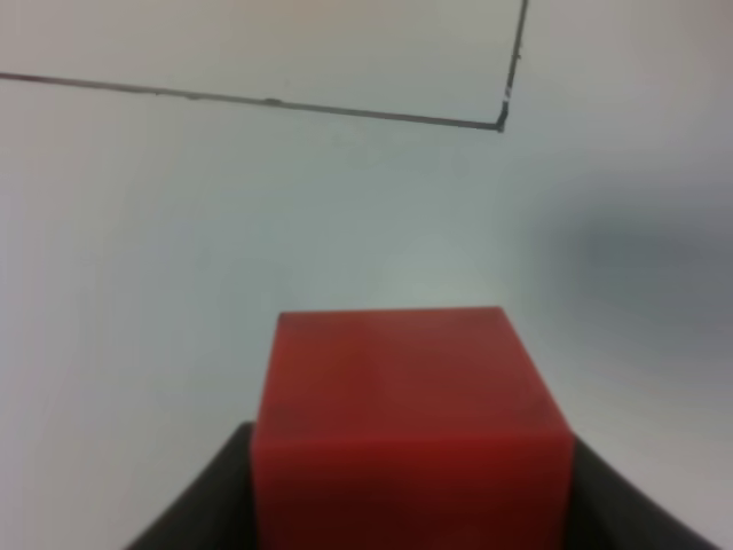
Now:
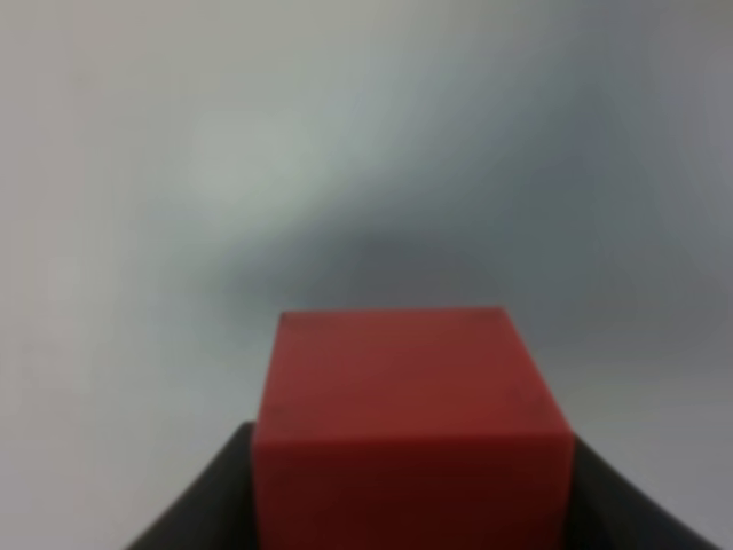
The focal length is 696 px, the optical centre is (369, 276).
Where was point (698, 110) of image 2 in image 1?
[515, 271]
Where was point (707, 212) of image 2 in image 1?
[527, 334]
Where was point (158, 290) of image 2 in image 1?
[215, 366]
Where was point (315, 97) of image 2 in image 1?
[300, 260]
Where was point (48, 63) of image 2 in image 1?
[170, 240]
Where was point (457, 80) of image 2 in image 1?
[376, 251]
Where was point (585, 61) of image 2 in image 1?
[447, 242]
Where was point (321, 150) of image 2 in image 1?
[303, 289]
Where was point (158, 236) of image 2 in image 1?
[216, 335]
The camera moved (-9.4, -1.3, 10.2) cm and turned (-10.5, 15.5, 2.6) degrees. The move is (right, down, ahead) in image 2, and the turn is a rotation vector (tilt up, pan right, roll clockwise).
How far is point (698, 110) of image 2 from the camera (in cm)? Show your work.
Same point in image 1: (515, 271)
Lens distortion: small
Without the rotation = (515, 271) rotated by (10.5, -15.5, -2.6) degrees = (322, 140)
Parallax in x = 322 - 698 = -376 px
Pixels from centre = 322 - 369 = -47 px
Depth = (focal length · move right - pixels from centre · move ahead) / parallax = (696 · (-9.4) - (-47) · 10.2) / (-376) = (-6542.4 - (-479.4)) / (-376) = -6063 / (-376) = 16.1 cm
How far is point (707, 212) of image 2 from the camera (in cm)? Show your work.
Same point in image 1: (527, 334)
Lens distortion: small
Without the rotation = (527, 334) rotated by (10.5, -15.5, -2.6) degrees = (335, 203)
Parallax in x = 335 - 707 = -372 px
Pixels from centre = 335 - 369 = -34 px
Depth = (focal length · move right - pixels from centre · move ahead) / parallax = (696 · (-9.4) - (-34) · 10.2) / (-372) = (-6542.4 - (-346.8)) / (-372) = -6195.6 / (-372) = 16.7 cm
